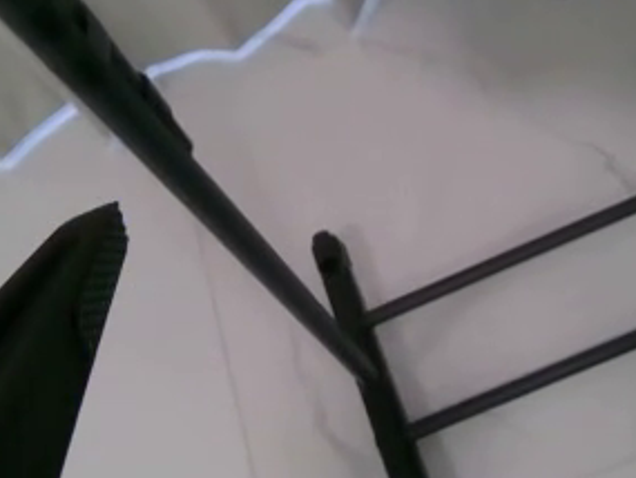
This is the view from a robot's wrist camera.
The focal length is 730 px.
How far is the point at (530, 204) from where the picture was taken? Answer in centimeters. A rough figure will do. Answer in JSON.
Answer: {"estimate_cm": 85}
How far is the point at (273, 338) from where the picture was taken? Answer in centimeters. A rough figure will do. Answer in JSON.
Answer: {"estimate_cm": 88}
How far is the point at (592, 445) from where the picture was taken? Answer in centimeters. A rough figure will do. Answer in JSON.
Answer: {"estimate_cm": 71}
